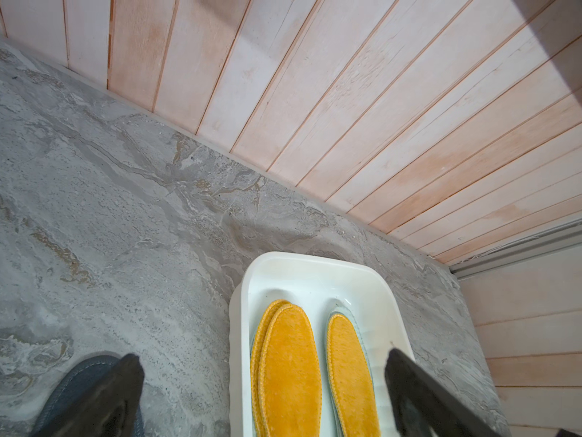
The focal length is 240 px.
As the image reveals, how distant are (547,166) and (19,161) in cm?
75.5

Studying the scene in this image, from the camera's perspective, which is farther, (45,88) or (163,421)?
(45,88)

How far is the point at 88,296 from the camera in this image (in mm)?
208

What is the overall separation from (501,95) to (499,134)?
67 millimetres

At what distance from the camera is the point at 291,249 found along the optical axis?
0.384 m

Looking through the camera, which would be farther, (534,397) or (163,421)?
(534,397)

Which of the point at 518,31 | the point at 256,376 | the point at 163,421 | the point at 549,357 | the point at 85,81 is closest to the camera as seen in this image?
the point at 163,421

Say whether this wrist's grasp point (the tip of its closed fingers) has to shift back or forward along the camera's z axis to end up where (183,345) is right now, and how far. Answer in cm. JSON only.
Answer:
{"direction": "forward", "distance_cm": 14.5}

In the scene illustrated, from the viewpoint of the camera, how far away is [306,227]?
426 millimetres

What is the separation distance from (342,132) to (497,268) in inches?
21.86

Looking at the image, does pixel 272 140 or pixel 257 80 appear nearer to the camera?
pixel 257 80

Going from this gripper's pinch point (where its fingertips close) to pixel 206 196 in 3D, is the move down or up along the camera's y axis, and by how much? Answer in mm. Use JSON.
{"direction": "up", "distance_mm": 81}

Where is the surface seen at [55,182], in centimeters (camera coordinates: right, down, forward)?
(-24.6, -3.5, 23.0)

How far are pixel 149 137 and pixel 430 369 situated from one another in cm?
58.0

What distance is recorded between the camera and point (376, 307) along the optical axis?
366 mm

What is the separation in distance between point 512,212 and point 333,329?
49.0 cm

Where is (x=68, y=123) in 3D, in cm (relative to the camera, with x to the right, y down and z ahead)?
(-26.4, -10.6, 26.4)

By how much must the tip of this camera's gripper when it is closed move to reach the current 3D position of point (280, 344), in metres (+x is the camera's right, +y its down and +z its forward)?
(-0.003, 0.079, 0.177)

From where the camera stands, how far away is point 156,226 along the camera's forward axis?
274 mm

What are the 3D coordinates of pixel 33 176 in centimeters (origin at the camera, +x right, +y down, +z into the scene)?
(-26.2, -4.1, 22.1)

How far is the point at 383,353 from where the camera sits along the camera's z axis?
349 mm

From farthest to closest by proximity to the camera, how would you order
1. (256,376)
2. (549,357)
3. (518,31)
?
(549,357) > (518,31) > (256,376)

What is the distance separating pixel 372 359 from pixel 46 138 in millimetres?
481

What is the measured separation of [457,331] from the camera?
0.572m

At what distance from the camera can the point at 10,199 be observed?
0.663 feet

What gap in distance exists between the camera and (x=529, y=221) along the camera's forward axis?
587mm

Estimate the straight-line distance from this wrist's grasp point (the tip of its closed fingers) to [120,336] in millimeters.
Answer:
196
